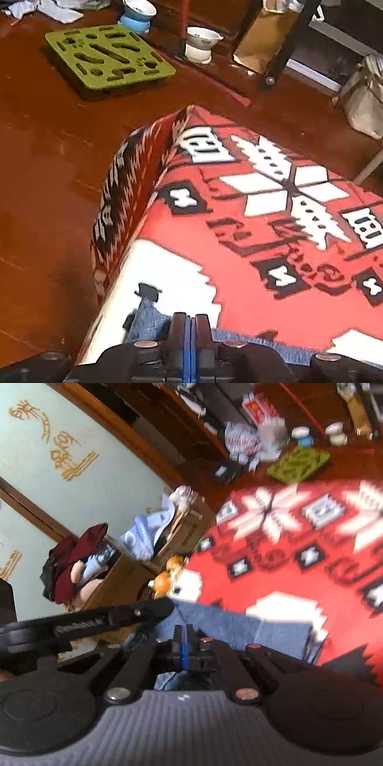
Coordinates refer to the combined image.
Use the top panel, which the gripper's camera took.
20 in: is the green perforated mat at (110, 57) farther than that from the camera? yes
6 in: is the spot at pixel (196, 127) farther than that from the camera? yes
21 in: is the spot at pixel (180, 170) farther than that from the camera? no
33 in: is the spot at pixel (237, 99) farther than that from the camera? yes
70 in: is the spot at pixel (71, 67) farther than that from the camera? no
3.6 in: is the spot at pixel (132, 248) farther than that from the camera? yes
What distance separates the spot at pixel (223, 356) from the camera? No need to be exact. ~4 in
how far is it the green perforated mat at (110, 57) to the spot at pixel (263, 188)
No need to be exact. ~40 in
